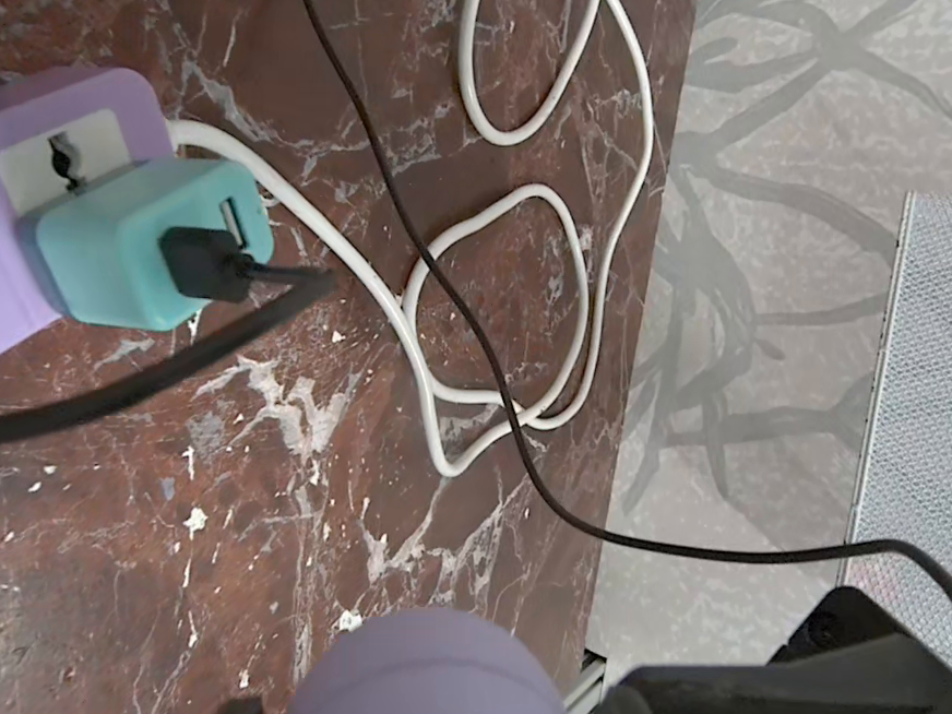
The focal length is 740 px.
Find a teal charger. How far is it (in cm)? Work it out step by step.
Pixel: (90, 235)
Opposite edges: (51, 297), (258, 191)
Size in the image = √((258 − 51)² + (297 − 191)²) = 233 px
True size ≈ 5.4 cm
Depth = focal length × true size / size in the image = 740 × 5.4 / 233 = 17.2 cm
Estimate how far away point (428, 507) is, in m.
0.42
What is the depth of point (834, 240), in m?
0.70
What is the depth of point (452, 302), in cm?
41.1
